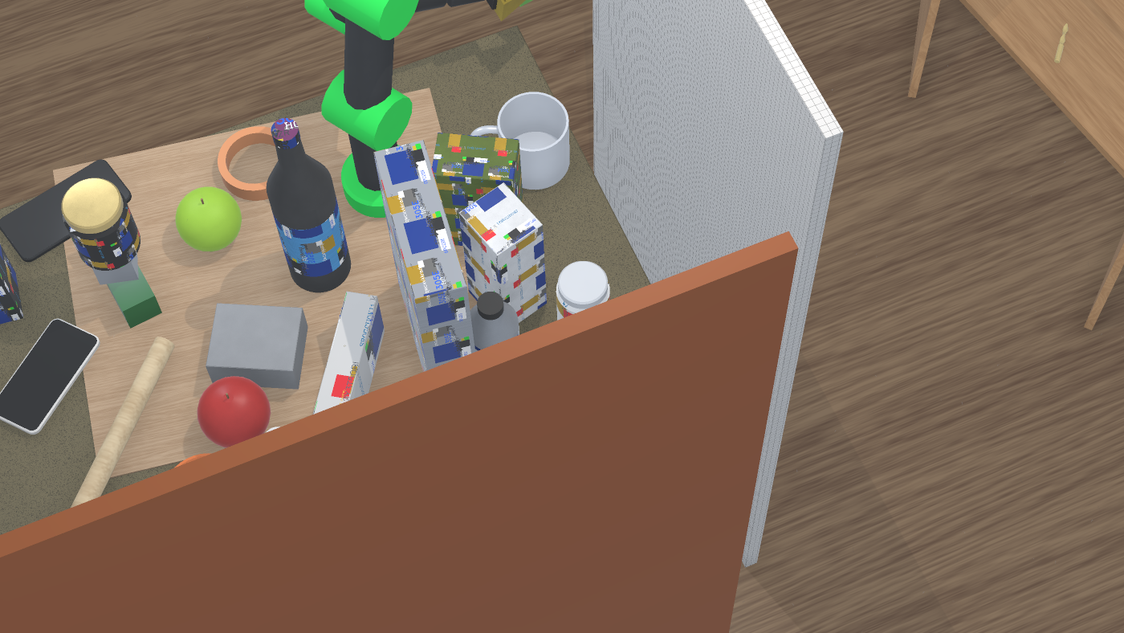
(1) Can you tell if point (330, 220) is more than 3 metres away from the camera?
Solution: no
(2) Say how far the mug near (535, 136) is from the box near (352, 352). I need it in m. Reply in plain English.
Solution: The segment joining the mug near (535, 136) and the box near (352, 352) has a length of 0.42 metres.
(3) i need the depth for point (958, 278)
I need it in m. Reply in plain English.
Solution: In this image, the depth of point (958, 278) is roughly 3.18 metres.
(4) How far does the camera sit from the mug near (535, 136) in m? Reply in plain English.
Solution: The range from the camera to the mug near (535, 136) is 2.43 metres.
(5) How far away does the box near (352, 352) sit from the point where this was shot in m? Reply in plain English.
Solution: From where the picture was taken, the box near (352, 352) is about 2.19 metres away.
